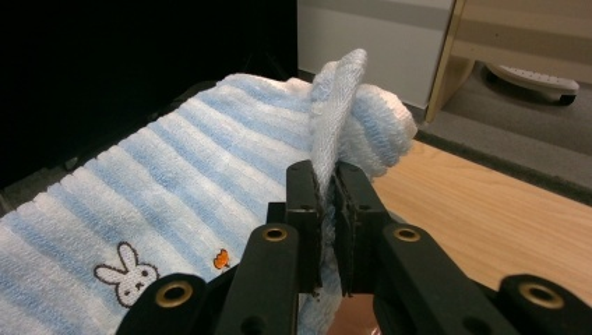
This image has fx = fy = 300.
How far is the spot at pixel (398, 168) from where the picture was taken? I'd estimate 34.6 centimeters.
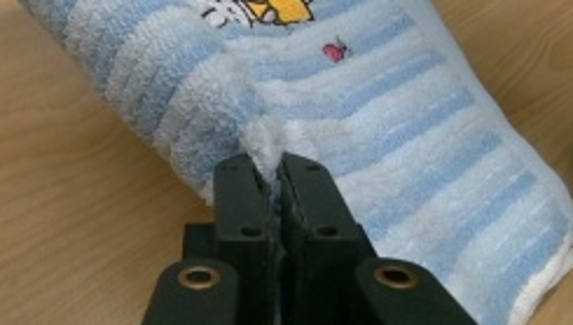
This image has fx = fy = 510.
How far is the spot at pixel (326, 286) from where the picture was taken? I'd estimate 8.2 centimeters.
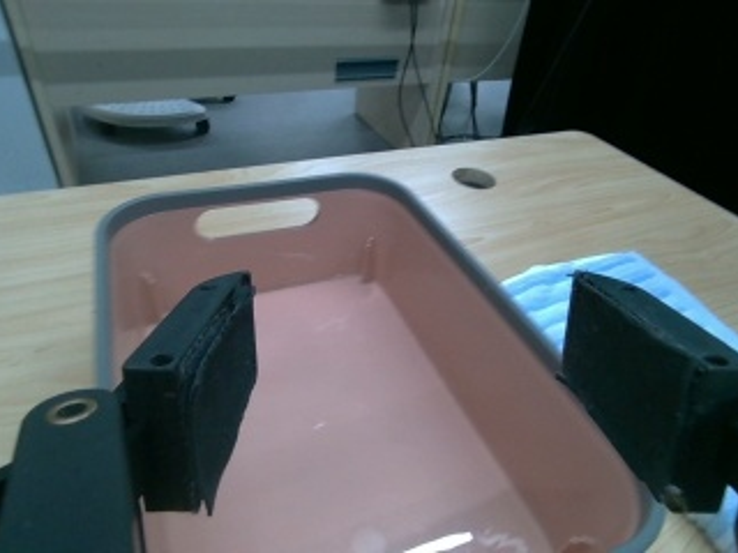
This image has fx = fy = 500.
How far is the spot at pixel (386, 185) from where the picture was taken? I'd estimate 34.6 centimeters.
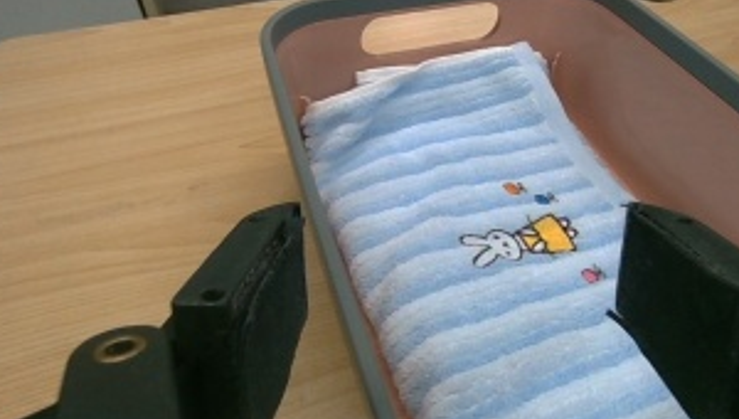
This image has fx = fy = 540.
How far is the spot at pixel (97, 223) from where the picture was taken? I'd estimate 29.4 centimeters.
